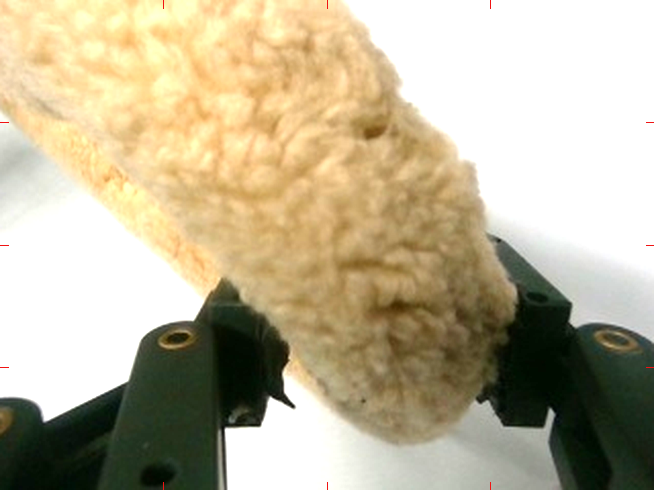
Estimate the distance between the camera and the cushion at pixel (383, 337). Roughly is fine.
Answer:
The camera is 7 cm from the cushion at pixel (383, 337).
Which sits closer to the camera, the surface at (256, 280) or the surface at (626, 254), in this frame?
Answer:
Closer: the surface at (256, 280)
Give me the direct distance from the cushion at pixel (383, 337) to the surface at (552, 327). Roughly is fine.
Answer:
roughly 3 cm
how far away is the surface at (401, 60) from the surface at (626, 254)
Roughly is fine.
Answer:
I'd say 15 cm.
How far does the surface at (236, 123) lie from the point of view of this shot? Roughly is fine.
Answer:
Depth: 6 cm.
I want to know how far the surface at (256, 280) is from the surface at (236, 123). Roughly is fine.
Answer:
2 cm or so.
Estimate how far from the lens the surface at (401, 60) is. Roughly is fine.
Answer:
Estimated at 23 cm.
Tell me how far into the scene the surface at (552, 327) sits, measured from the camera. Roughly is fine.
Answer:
Roughly 8 cm.
